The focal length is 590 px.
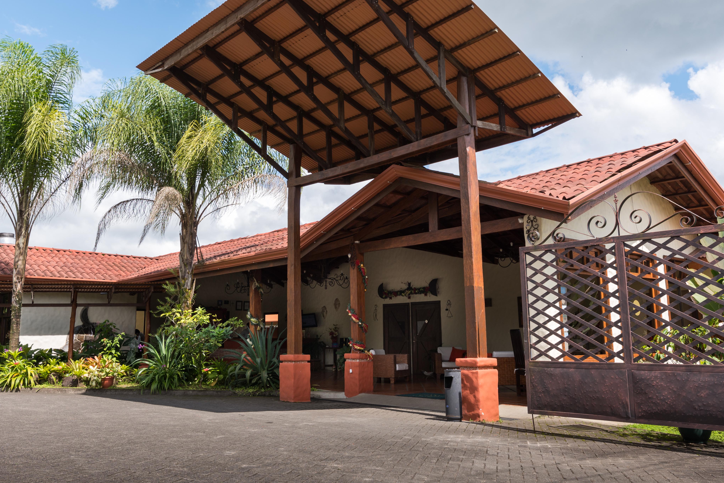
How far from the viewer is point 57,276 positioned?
48.7ft

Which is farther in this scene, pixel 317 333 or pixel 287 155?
pixel 317 333

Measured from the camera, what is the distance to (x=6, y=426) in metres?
7.22

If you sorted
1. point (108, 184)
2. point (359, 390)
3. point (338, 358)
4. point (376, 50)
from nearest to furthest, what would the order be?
point (376, 50), point (359, 390), point (108, 184), point (338, 358)

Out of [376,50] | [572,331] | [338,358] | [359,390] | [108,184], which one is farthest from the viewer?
[338,358]

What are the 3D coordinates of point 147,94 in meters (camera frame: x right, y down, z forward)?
(-4.99, -3.43, 13.37)

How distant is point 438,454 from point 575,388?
1.87 m

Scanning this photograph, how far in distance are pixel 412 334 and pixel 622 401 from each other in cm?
924

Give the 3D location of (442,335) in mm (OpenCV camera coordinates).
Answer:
(1939, 2279, 14467)

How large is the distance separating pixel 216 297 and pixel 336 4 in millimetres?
12660

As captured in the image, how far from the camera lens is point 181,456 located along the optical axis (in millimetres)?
5185

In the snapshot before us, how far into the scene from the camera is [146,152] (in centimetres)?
1310

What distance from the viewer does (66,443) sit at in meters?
5.90

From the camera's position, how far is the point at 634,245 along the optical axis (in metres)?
8.71

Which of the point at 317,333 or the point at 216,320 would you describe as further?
the point at 317,333

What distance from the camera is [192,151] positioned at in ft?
39.8

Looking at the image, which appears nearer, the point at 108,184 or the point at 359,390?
the point at 359,390

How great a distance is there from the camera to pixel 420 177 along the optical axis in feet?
30.4

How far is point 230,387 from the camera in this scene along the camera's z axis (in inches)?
474

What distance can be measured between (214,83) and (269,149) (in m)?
2.45

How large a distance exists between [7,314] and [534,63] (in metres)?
16.3

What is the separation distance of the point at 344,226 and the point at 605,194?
4.38m

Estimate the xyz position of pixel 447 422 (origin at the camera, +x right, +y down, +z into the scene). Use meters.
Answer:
(1.09, 2.31, 7.71)
